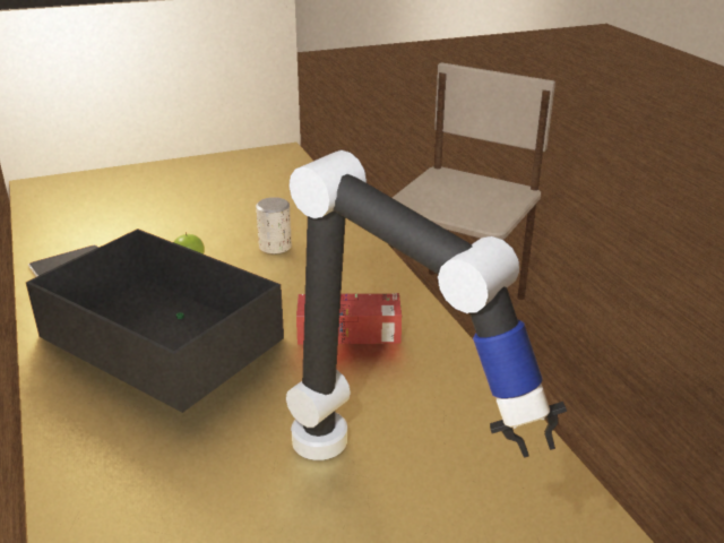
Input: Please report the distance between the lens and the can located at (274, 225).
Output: 1.74 m.
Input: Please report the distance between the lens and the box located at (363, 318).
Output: 1.46 m.
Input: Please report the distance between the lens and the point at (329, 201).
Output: 0.97 m.
